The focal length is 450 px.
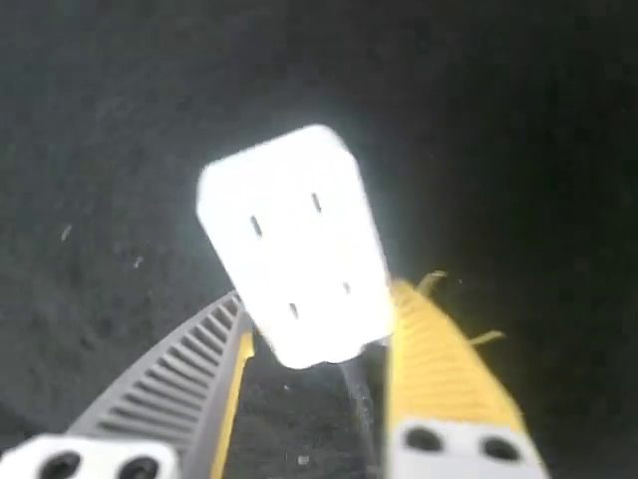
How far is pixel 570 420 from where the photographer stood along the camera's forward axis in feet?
0.471

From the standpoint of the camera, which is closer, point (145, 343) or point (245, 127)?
point (245, 127)

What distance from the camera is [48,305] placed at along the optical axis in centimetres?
11.6

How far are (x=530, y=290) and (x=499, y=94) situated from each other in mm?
54

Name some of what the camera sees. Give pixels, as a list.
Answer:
- outlet socket (294, 235)

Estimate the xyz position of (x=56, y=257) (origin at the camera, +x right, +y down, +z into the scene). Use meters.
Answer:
(-0.061, 0.006, 0.110)

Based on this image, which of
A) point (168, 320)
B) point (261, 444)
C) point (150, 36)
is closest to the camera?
point (150, 36)

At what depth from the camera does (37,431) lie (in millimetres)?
136

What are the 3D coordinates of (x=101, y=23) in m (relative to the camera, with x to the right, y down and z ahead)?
(-0.040, -0.041, 0.088)

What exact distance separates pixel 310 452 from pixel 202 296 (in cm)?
6.7

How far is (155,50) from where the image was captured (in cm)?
9.1

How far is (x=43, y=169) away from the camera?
0.101 meters

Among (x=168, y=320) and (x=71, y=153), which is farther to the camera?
(x=168, y=320)

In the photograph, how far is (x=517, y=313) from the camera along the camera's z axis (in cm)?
12.4

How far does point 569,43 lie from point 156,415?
0.356 ft

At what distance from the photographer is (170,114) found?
0.317 feet

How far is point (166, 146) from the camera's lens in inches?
3.92
